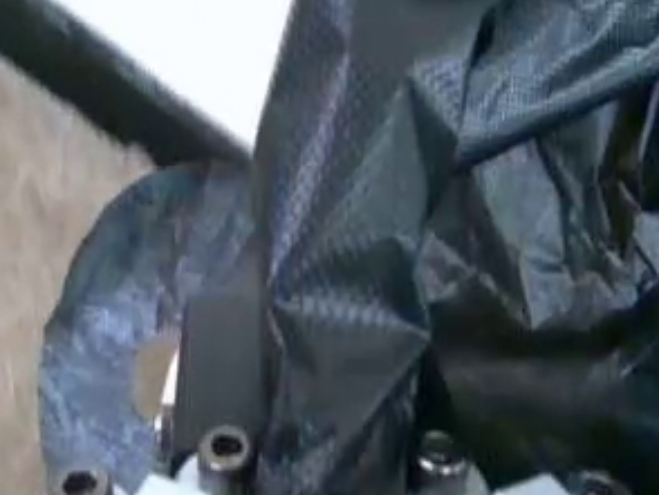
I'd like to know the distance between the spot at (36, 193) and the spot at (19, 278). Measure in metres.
roughly 0.051 m
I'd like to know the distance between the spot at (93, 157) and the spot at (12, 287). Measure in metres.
roughly 0.100 m
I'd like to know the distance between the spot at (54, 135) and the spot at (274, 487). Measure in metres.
roughly 0.434 m
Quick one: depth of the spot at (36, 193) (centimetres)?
roughly 45.2 cm
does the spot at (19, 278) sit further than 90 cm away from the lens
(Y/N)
N
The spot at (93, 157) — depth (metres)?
roughly 0.487 m
